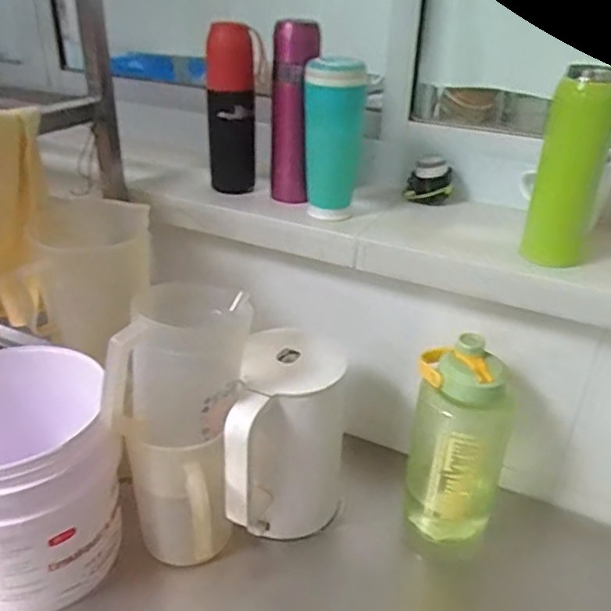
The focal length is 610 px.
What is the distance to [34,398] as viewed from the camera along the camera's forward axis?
0.737 metres

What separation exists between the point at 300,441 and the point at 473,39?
1.965 feet

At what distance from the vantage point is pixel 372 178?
0.934 metres

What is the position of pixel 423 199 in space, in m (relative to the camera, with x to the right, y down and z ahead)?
(0.168, -0.150, 0.860)

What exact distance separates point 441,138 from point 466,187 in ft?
0.271

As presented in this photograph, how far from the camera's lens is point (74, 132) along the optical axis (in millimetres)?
827

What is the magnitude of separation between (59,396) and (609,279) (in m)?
0.657

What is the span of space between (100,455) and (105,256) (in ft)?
0.759

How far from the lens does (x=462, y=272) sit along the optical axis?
73.4 cm

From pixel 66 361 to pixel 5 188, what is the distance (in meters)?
0.220

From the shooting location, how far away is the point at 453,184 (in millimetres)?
894

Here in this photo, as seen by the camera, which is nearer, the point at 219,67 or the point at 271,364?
the point at 271,364

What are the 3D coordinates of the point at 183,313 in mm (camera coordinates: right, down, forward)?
(-151, 10, 750)

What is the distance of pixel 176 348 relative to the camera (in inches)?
25.19

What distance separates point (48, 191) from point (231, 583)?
0.559 meters

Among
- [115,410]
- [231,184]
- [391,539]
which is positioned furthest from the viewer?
[231,184]

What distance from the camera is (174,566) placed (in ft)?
2.441

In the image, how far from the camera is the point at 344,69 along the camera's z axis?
2.329 feet

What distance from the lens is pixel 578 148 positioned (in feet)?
2.077

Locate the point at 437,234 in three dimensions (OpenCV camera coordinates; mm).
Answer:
(169, -91, 777)

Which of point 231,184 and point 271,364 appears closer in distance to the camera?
point 271,364

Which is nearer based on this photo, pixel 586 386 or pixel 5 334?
pixel 586 386

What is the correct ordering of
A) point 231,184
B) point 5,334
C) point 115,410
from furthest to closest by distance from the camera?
point 5,334 > point 231,184 > point 115,410
